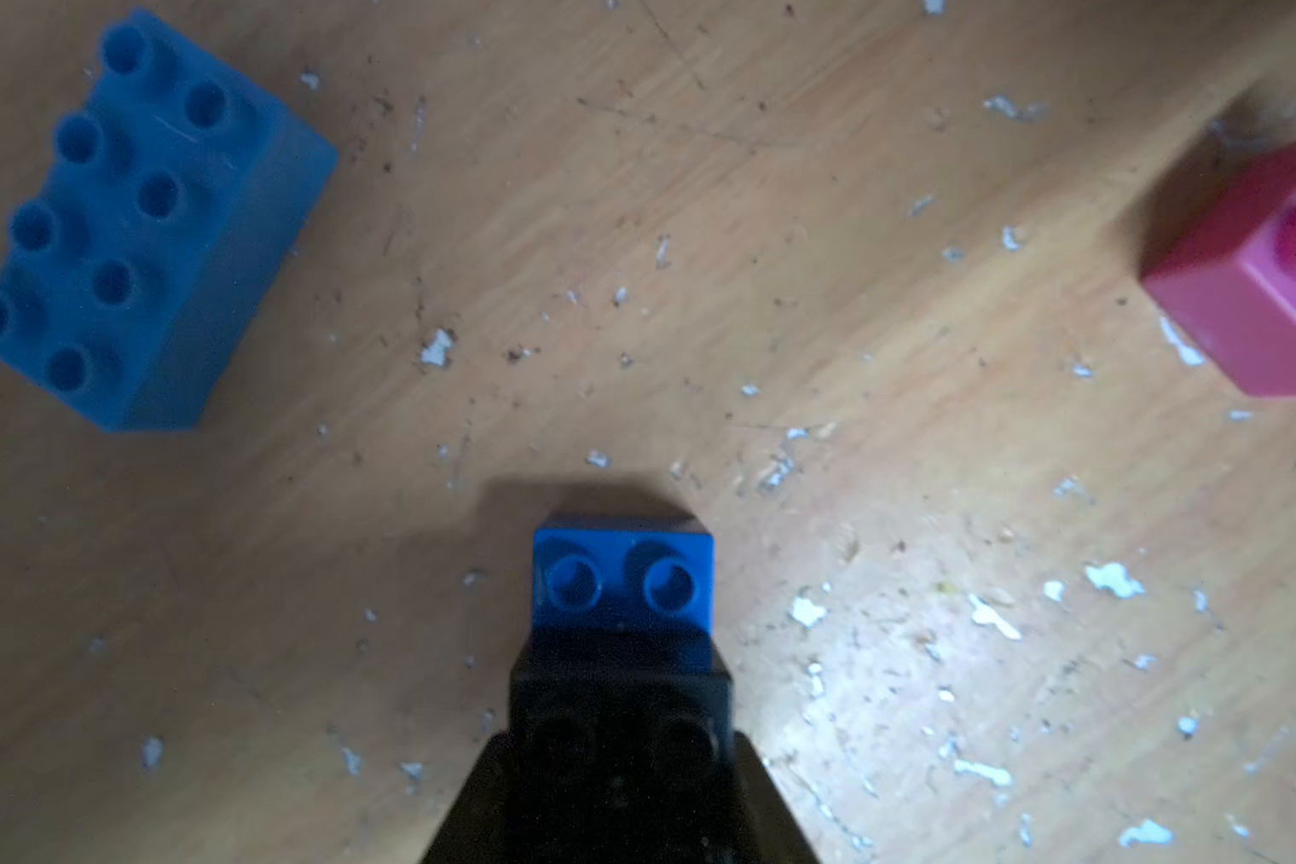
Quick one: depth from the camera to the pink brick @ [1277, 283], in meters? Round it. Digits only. 0.09
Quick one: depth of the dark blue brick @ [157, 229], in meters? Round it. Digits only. 0.10
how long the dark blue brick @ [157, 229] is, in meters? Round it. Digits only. 0.06
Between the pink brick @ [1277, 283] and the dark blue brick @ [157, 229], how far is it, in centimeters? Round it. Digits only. 18
